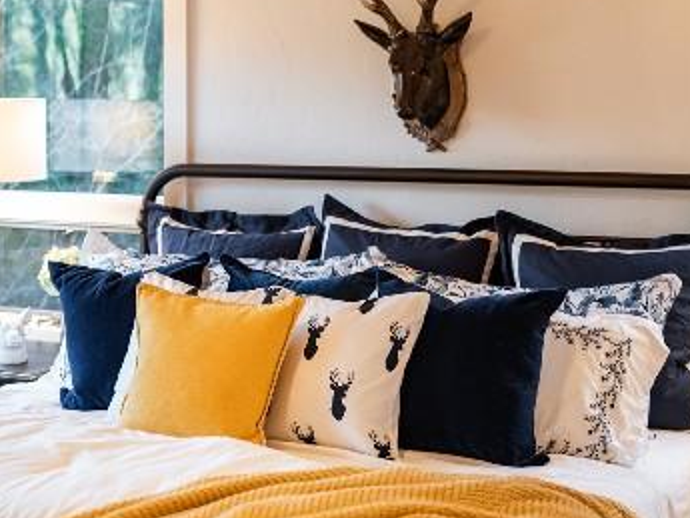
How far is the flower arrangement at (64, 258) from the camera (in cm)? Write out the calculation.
Edges: (74, 245), (44, 293)
Physical span ≈ 18.6 cm
Span in the image = √((74 - 44)² + (293 - 245)²) = 57 px
Focal length ≈ 1510 px
Depth = focal length × physical span / span in the image = 1510 × 18.6 / 57 = 492.7 cm
